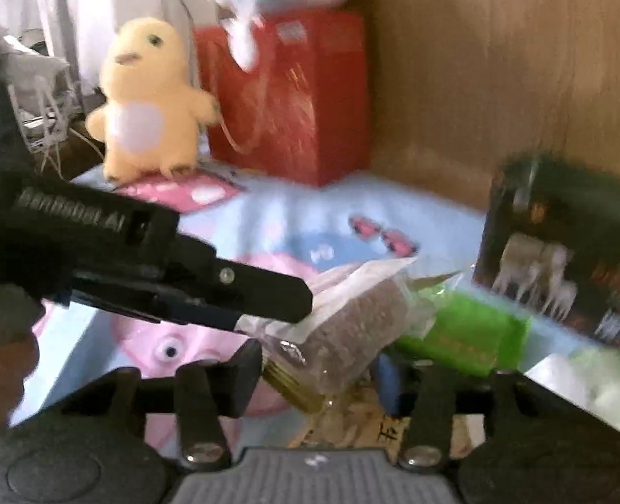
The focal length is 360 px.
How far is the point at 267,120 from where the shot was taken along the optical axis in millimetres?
406

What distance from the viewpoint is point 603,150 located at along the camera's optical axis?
262 millimetres

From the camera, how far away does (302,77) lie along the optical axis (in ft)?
1.153

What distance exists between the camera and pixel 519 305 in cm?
22.7

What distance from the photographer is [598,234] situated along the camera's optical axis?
16.9 cm

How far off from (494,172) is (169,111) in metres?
0.389

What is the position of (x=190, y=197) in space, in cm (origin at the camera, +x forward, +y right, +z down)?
(39.8, -13.4, -6.2)

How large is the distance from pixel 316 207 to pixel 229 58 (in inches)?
8.41

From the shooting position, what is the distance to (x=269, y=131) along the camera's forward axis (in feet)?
1.354

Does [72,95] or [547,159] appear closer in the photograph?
[547,159]

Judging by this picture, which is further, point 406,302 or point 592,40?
point 592,40

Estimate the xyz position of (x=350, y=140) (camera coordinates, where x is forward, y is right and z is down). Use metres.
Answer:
(0.423, 0.048, -0.132)

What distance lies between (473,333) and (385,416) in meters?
0.076

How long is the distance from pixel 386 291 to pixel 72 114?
2.691 feet

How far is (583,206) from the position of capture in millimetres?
175

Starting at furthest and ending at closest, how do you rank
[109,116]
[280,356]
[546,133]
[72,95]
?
1. [72,95]
2. [109,116]
3. [546,133]
4. [280,356]

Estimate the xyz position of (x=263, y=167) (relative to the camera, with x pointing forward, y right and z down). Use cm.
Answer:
(44.9, -5.8, -10.5)

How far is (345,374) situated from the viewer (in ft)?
0.428

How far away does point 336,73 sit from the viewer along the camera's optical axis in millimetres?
362

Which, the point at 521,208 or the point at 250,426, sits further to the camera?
the point at 521,208

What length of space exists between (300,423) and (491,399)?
0.379ft

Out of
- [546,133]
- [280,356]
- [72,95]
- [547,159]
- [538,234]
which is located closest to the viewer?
[280,356]

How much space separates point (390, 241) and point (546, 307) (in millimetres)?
141
